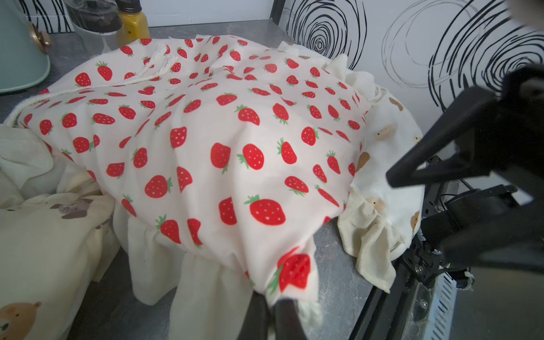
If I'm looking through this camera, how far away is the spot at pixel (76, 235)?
16.6 centimetres.

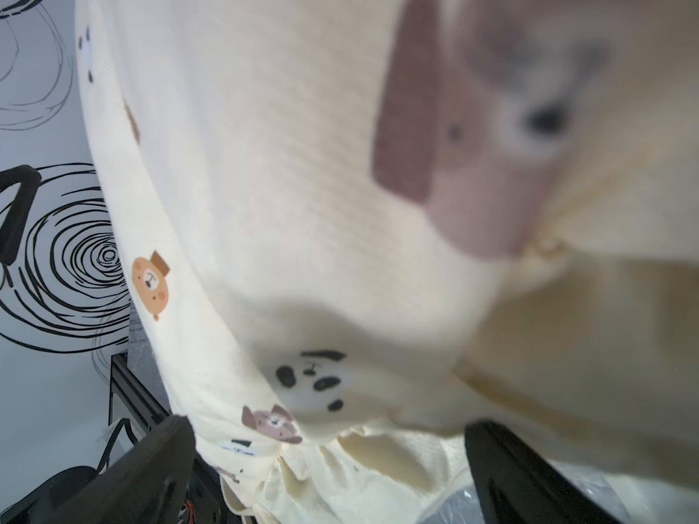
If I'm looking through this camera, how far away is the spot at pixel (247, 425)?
13.9 centimetres.

